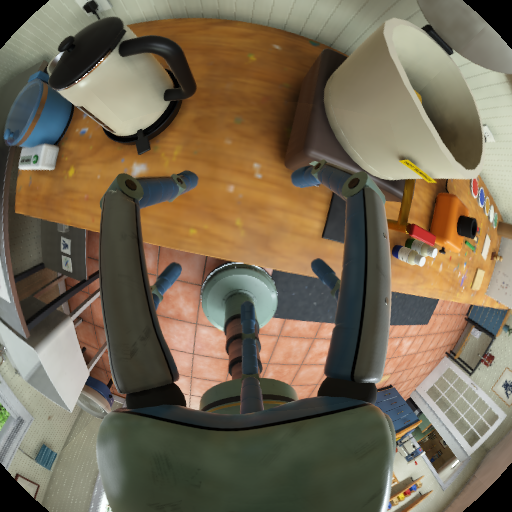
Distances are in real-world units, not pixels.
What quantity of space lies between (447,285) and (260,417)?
88.3cm

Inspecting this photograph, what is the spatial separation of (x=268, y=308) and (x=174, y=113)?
3.331 ft

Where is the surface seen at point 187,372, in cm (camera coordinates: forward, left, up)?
(151.1, 62.2, -105.8)

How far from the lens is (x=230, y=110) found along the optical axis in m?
0.30

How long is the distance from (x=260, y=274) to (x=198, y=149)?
0.79 m

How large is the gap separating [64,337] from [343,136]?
1.33 meters

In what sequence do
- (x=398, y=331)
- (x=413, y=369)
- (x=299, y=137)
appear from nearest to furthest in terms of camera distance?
(x=299, y=137)
(x=398, y=331)
(x=413, y=369)

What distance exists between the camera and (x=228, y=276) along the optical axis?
1.02 metres

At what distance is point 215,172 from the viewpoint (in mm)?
335

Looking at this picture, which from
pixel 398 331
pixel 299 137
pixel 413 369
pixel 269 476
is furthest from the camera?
pixel 413 369

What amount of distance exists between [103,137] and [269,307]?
3.473 ft

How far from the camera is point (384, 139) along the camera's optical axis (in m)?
0.15

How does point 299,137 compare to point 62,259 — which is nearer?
point 299,137

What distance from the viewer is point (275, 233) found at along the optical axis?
0.38m

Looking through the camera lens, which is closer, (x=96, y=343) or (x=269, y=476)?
(x=269, y=476)

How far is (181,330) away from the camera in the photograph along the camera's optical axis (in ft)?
4.53

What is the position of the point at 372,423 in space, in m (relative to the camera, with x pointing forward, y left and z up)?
(0.020, -0.019, -0.027)

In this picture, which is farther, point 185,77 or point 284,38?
point 284,38

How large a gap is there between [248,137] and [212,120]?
0.08 metres

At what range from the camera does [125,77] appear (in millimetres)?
136

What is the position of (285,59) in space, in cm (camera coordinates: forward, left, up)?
(27.4, -6.4, 42.5)

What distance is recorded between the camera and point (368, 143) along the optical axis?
17.5 centimetres

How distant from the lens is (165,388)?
33 millimetres
